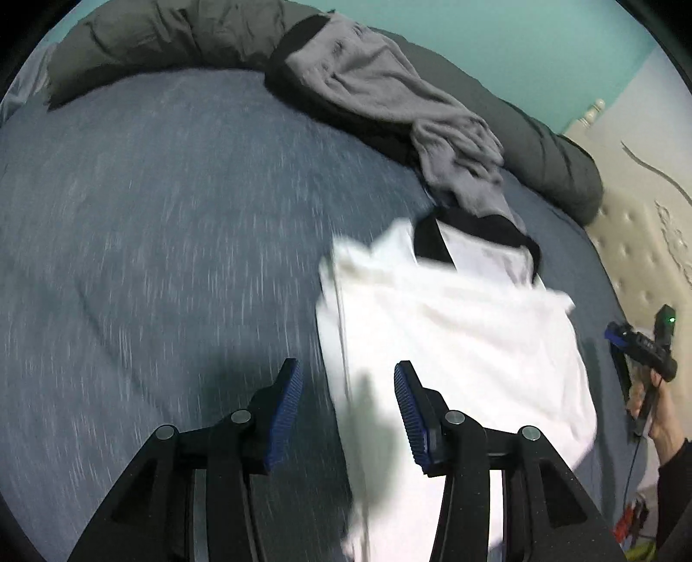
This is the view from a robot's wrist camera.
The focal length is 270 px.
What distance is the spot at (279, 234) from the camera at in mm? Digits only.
222
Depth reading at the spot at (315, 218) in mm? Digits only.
246
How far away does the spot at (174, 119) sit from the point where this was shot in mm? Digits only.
241
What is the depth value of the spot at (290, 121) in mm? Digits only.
318
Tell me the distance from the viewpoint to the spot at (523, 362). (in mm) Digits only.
267
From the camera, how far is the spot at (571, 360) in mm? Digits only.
308
